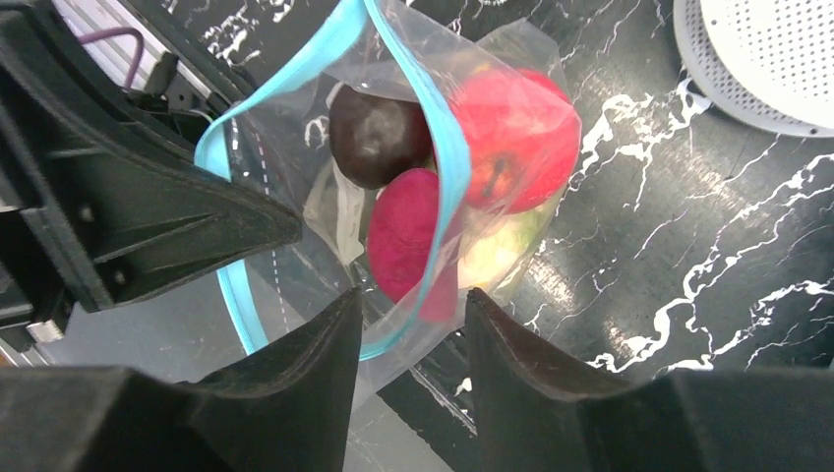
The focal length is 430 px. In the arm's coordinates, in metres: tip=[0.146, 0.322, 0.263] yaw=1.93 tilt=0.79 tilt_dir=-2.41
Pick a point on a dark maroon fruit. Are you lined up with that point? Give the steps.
Dark maroon fruit: pixel (381, 137)
Spot straight below the gripper: (508, 223)
Gap right in the picture ≈ -0.042 m
Gap up in the picture ≈ 0.061 m
Picture right, in the arm's axes = (cos(yaw), sin(yaw)) = (cos(1.93), sin(1.93)) = (-0.352, 0.936)
Picture up, in the arm's axes = (-sin(yaw), cos(yaw)) = (-0.936, -0.352)
Move = gap right × picture right + gap up × picture up = -0.042 × (-0.352, 0.936) + 0.061 × (-0.936, -0.352) = (-0.042, -0.061) m
Target = tip + move = (0.146, 0.322) + (-0.042, -0.061) = (0.104, 0.261) m
Length of the move = √((-0.042)² + (-0.061)²) = 0.074 m
Lined up (within 0.02 m)? 0.074 ≥ 0.02, so no
